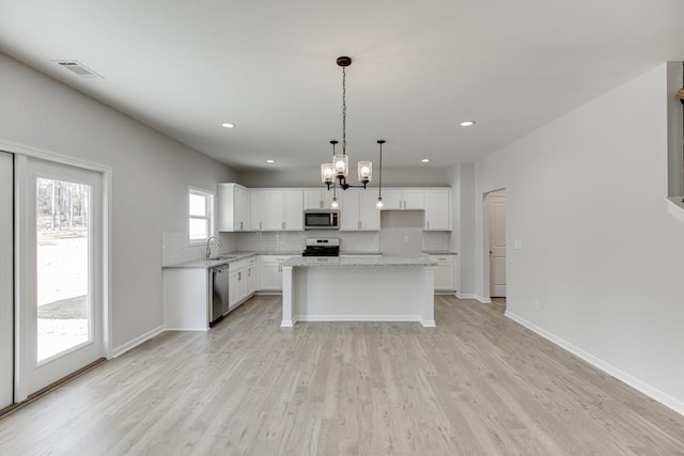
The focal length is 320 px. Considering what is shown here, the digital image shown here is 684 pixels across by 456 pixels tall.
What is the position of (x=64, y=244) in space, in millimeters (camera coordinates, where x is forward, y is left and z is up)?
(2947, 2551, -147)

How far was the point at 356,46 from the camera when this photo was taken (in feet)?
7.39

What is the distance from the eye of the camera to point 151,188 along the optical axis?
13.3ft

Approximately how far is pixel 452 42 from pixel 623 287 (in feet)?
8.67

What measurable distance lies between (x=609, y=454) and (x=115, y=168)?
480 cm

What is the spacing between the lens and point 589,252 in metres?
3.29

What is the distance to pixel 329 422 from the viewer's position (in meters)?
2.28

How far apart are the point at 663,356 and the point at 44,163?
5.32 metres

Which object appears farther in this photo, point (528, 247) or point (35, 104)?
point (528, 247)

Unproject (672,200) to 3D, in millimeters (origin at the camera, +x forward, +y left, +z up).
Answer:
(2496, -2577, 216)

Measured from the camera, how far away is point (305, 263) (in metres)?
4.41

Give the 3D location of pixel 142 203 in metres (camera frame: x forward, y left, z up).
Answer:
(3.89, 2.42, 0.30)

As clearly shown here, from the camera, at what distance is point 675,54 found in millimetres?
2389

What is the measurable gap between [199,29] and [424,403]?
3.13 meters

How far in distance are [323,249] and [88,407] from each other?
15.4 feet

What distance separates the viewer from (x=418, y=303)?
4734mm

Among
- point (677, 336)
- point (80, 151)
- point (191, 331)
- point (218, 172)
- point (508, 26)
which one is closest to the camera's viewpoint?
point (508, 26)

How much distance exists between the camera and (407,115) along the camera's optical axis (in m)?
3.70

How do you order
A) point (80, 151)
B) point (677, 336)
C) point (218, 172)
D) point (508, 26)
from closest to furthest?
point (508, 26) → point (677, 336) → point (80, 151) → point (218, 172)

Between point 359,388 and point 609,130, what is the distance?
132 inches

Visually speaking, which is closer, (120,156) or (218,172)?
(120,156)

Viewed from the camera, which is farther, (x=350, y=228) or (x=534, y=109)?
(x=350, y=228)

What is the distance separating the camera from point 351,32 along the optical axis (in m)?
2.10
